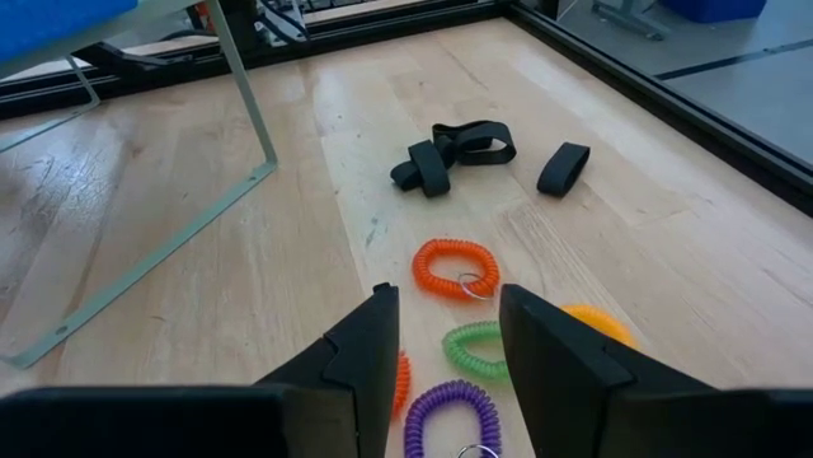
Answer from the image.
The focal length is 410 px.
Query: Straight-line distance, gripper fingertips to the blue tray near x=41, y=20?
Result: 22.8 centimeters in a straight line.
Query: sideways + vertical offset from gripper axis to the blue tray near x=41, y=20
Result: Shift 18.0 centimeters left and 8.1 centimeters up.
